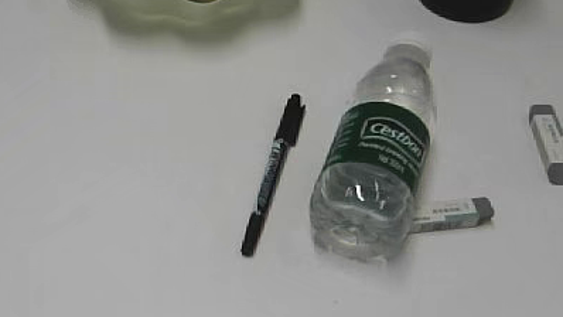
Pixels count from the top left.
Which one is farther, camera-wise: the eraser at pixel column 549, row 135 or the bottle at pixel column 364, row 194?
the eraser
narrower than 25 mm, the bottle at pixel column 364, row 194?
no
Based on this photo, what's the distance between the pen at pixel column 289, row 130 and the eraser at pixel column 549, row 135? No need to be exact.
174 mm
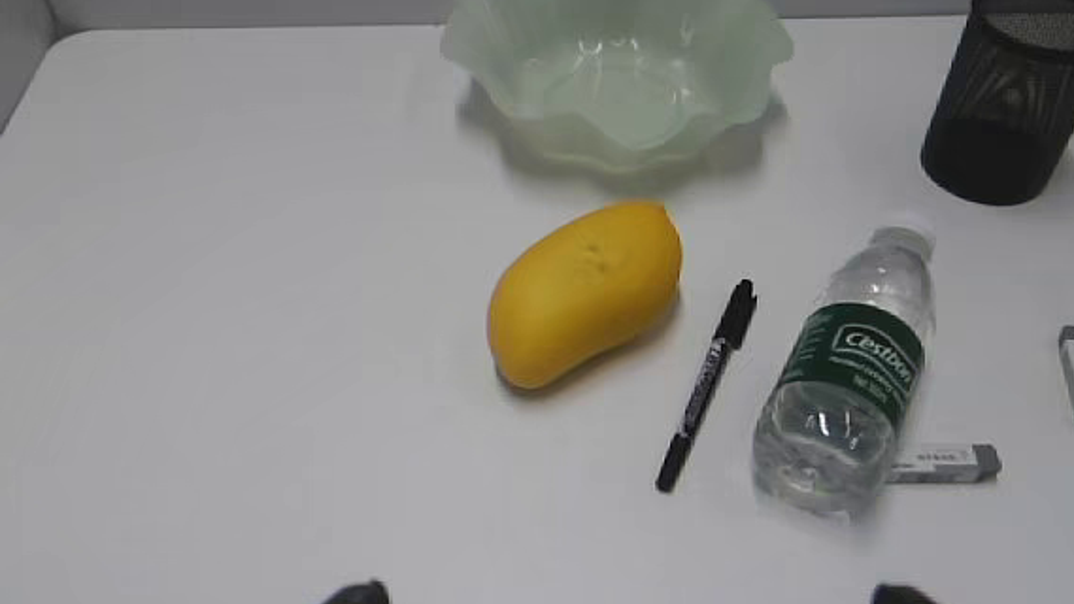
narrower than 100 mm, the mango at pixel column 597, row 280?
yes
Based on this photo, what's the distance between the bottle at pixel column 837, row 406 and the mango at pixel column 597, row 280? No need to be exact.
125 mm
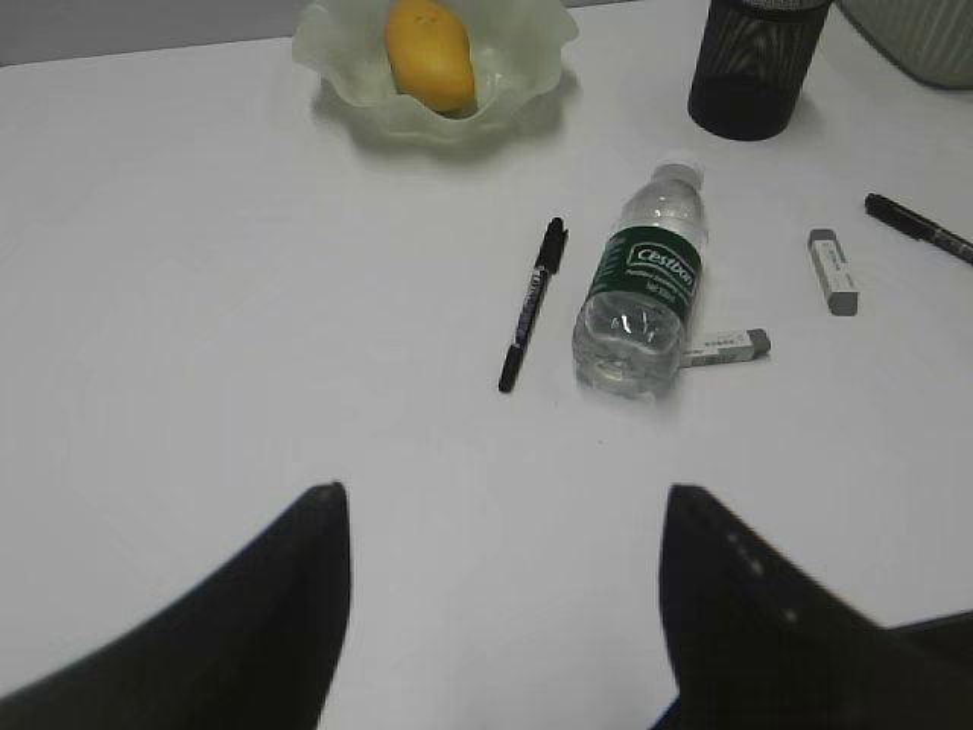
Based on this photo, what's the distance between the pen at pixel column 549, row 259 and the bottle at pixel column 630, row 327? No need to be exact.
104 mm
